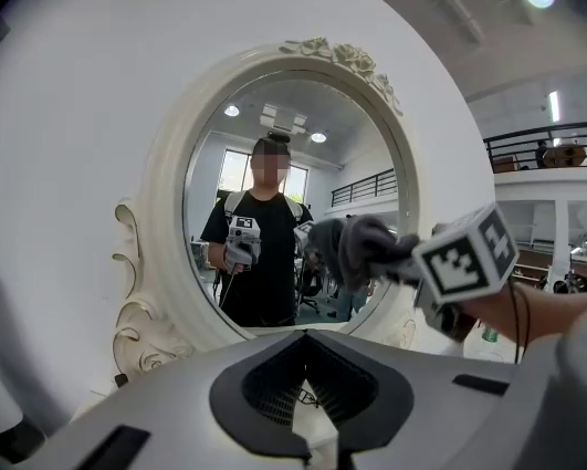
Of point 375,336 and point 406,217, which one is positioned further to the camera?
point 406,217

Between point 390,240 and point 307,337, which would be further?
point 390,240

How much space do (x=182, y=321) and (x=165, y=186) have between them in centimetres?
17.4

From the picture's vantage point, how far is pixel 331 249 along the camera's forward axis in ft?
0.887

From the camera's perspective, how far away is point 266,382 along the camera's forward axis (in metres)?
0.062

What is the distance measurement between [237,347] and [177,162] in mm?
223

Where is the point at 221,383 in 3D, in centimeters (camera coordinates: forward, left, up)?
(4.7, 2.9, -5.6)

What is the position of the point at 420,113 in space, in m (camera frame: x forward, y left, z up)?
(0.336, -0.337, 0.345)

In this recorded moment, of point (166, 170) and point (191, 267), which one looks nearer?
point (166, 170)

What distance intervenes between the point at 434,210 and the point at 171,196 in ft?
1.784

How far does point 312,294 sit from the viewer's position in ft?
10.243

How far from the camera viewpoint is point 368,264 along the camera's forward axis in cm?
24.1

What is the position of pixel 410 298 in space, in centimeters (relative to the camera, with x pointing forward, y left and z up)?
(33.9, -28.9, -15.2)

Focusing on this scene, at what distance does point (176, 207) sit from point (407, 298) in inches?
19.11

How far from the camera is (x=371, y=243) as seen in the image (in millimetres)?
221

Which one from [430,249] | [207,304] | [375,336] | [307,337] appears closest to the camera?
[307,337]

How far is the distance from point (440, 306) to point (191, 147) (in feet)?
1.191

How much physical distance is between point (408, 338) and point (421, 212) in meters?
0.336

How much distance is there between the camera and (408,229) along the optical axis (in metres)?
0.353

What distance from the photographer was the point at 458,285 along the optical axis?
0.105 meters

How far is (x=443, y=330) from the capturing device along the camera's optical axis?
14.6 centimetres

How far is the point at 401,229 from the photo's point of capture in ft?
1.215

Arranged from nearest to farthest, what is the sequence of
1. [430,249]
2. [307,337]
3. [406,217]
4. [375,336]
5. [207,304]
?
[307,337], [430,249], [207,304], [375,336], [406,217]
